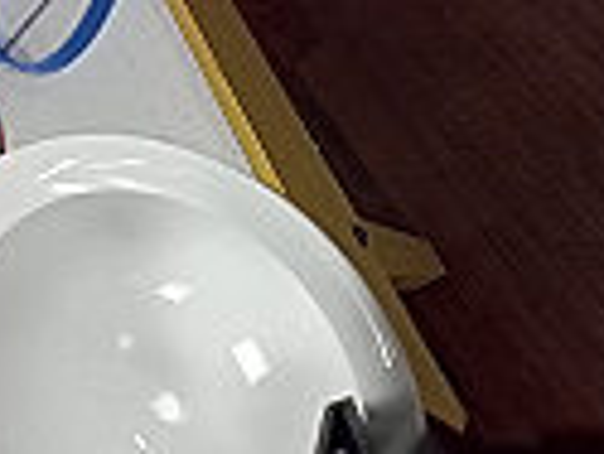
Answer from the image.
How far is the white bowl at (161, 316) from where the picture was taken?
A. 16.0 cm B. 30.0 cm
A
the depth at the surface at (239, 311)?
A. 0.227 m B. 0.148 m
B
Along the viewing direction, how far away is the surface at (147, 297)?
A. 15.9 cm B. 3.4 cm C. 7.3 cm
A
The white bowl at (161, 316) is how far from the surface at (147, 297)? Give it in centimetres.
0.9 cm
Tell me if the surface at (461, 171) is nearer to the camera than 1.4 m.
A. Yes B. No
A
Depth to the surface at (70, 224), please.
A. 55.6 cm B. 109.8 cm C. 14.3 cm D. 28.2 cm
C
